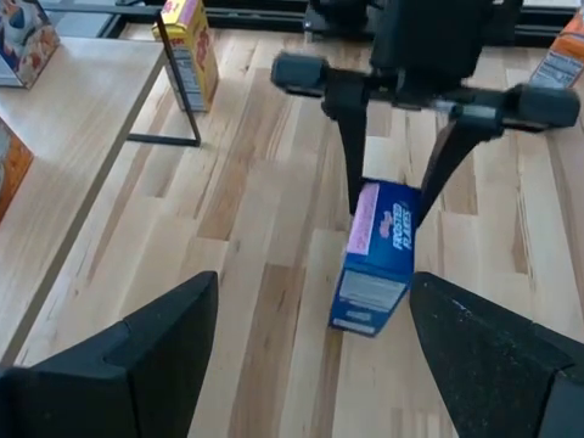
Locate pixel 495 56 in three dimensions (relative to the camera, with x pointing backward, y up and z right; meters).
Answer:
(-0.578, 0.237, 0.297)

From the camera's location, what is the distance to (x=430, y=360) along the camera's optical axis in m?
0.096

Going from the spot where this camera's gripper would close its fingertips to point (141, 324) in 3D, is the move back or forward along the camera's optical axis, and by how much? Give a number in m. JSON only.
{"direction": "back", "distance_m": 0.037}

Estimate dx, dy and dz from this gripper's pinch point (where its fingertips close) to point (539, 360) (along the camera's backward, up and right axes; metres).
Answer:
(0.048, -0.002, 0.031)

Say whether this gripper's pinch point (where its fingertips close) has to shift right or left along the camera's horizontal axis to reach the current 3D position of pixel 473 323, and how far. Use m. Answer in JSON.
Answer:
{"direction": "right", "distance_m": 0.028}

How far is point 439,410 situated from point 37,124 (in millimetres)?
423

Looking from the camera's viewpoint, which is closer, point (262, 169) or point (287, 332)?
point (287, 332)

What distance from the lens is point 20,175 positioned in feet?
0.964

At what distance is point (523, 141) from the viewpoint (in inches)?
19.38

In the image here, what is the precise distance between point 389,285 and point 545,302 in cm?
23.6

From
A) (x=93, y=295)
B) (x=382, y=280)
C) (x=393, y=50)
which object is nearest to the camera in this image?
(x=393, y=50)

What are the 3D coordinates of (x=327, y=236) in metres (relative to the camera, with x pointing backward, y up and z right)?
(-0.431, -0.019, 0.039)

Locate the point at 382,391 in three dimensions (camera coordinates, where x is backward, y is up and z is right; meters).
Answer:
(-0.349, -0.153, 0.080)

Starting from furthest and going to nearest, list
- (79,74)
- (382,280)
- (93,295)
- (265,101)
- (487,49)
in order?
(487,49) > (265,101) > (93,295) > (79,74) > (382,280)

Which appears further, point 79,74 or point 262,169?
point 262,169

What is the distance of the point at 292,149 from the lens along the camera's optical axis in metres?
0.498

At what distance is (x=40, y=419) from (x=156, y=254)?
15.96 inches

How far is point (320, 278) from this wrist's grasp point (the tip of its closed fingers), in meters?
0.301

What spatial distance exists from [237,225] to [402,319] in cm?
19.9

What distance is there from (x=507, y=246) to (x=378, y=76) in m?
0.267

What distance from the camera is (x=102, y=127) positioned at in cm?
32.5

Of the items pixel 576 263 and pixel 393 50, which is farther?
pixel 576 263

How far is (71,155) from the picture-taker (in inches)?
12.18

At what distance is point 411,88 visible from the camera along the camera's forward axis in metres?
0.246

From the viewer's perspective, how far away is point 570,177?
0.462 m

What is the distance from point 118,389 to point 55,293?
421 mm

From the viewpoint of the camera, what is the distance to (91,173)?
0.299 metres
